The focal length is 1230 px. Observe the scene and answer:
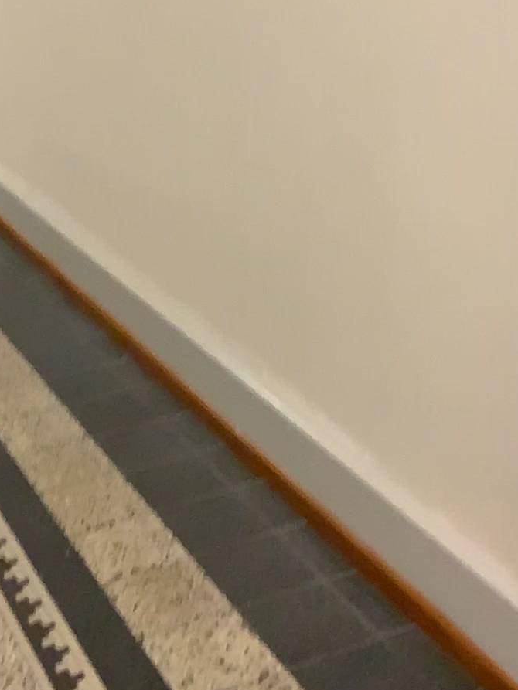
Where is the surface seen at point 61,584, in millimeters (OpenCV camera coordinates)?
(-394, 475, 2495)

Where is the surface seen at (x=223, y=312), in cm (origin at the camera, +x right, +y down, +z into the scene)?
(-9, -8, 302)

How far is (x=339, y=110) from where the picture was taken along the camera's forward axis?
2344 millimetres

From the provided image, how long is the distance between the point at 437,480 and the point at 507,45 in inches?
32.3

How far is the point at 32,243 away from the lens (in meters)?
4.42

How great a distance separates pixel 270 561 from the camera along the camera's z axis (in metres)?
2.58

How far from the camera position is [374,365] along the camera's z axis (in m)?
2.41

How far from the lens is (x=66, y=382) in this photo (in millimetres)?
3378

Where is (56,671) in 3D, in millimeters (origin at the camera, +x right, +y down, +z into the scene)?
(-362, 576, 2241)

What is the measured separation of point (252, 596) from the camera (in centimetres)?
247

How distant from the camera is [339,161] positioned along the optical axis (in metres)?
2.38

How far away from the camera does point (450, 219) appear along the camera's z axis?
6.86 ft

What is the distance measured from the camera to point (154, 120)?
10.5 ft
